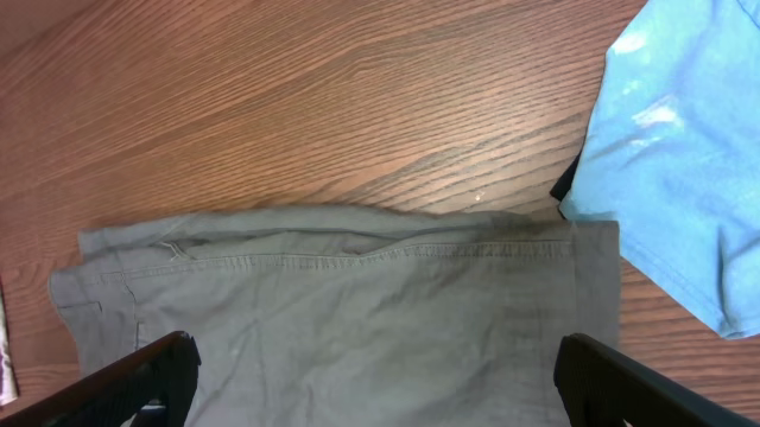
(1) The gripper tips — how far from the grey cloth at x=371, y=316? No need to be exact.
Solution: 24 cm
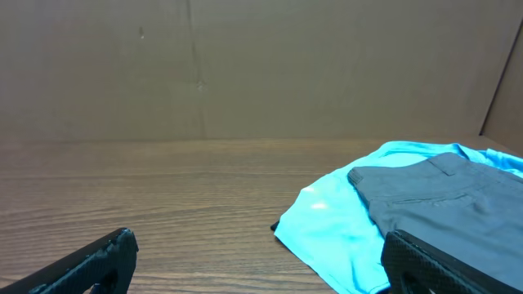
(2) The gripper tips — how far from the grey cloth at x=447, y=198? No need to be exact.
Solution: 39 cm
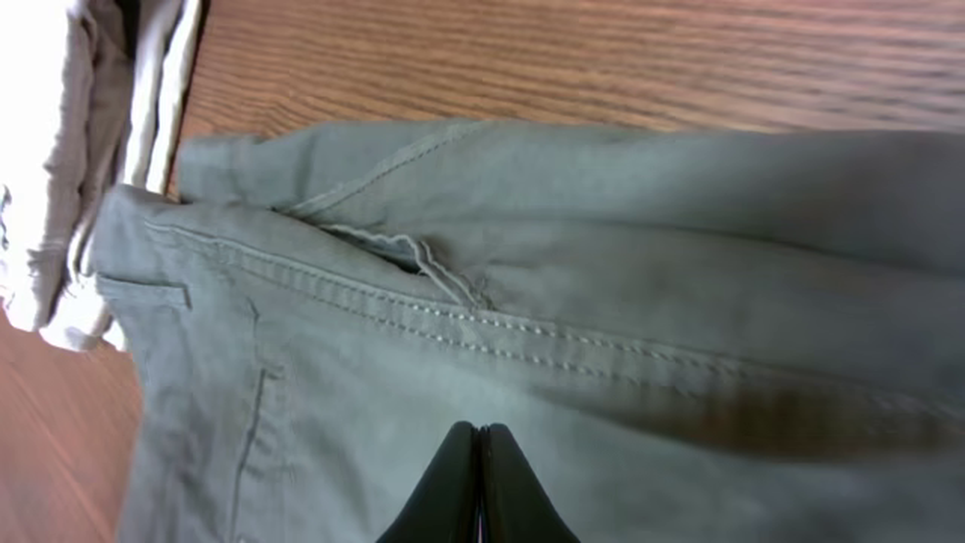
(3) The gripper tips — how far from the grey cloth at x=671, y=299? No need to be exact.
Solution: 5 cm
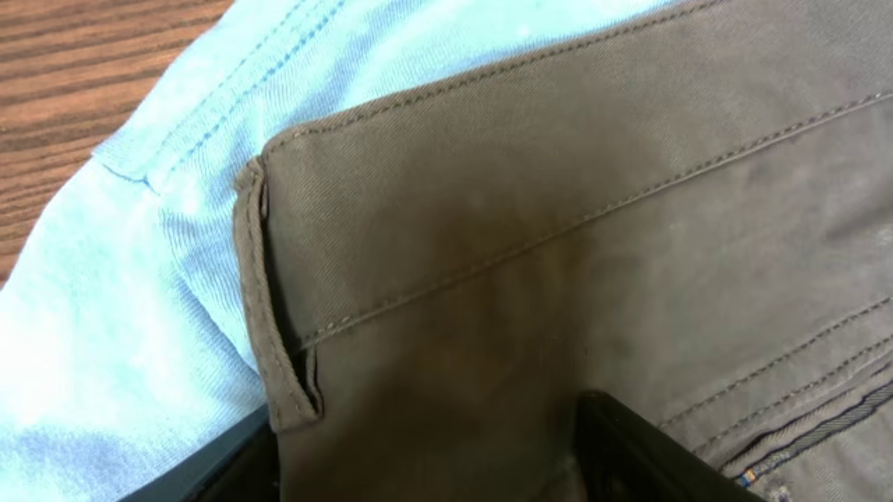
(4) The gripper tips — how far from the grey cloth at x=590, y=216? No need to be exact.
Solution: 6 cm
